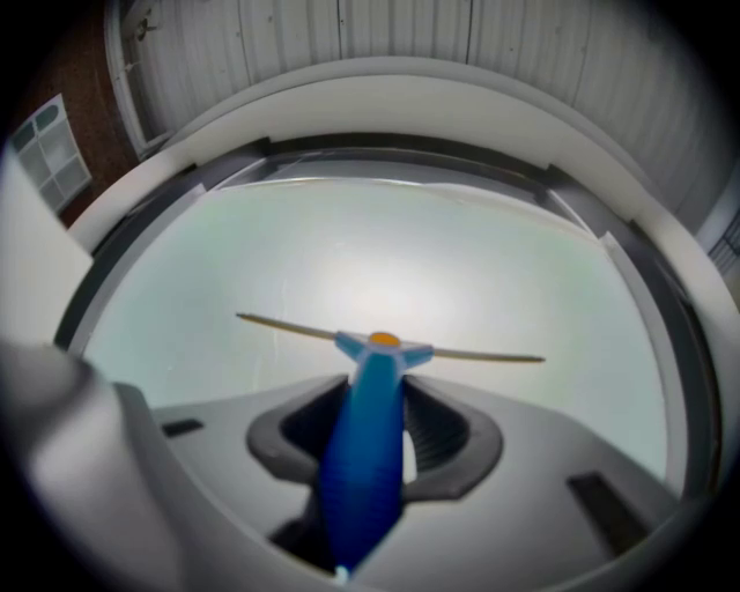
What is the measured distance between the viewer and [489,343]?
17.2 centimetres

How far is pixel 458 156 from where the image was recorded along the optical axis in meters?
0.690

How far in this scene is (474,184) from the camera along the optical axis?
67.1 cm

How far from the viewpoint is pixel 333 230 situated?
0.294 m

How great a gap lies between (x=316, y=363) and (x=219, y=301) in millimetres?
188

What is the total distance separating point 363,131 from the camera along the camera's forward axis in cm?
71.2

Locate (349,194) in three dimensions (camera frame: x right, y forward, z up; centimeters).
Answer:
(-5.8, 38.1, 23.0)

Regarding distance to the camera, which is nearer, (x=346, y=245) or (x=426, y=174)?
(x=346, y=245)

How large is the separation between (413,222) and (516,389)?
296 mm

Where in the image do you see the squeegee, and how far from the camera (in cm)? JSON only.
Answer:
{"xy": [382, 343], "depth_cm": 12.1}

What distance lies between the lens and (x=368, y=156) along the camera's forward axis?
759mm

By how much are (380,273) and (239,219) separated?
1.276ft

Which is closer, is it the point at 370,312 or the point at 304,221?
the point at 370,312

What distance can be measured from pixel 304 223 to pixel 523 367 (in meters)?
0.407

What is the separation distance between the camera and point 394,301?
8.18 inches

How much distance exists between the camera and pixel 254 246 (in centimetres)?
27.7

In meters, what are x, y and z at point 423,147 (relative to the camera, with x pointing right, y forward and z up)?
(0.246, 0.704, 0.716)
